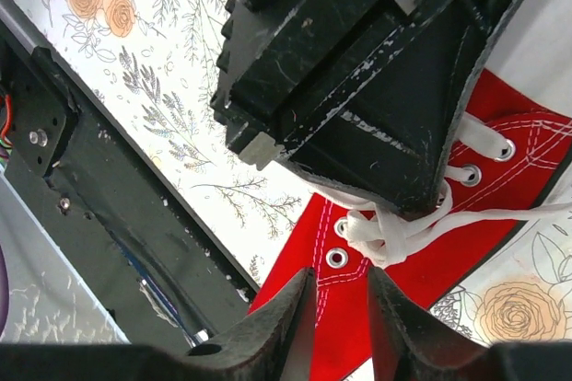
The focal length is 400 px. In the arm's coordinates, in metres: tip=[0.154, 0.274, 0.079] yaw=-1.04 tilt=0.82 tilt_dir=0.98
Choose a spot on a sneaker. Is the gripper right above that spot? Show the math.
Sneaker: pixel (546, 91)
Going straight down, the gripper lands at: (362, 261)
Offset right in the image ≈ 0.067 m
Offset up in the image ≈ 0.066 m
Image right, in the arm's axes = (cos(yaw), sin(yaw)) = (cos(-1.04), sin(-1.04)) = (0.506, -0.862)
Image up, in the arm's axes = (-sin(yaw), cos(yaw)) = (0.862, 0.506)
Move = offset right × image right + offset up × image up = 0.067 × (0.506, -0.862) + 0.066 × (0.862, 0.506) = (0.091, -0.024) m
Target = tip + move = (0.154, 0.274) + (0.091, -0.024) = (0.245, 0.250) m
Distance to move = √(0.091² + (-0.024)²) = 0.094 m
Lined up (within 0.02 m)? 0.094 ≥ 0.02, so no
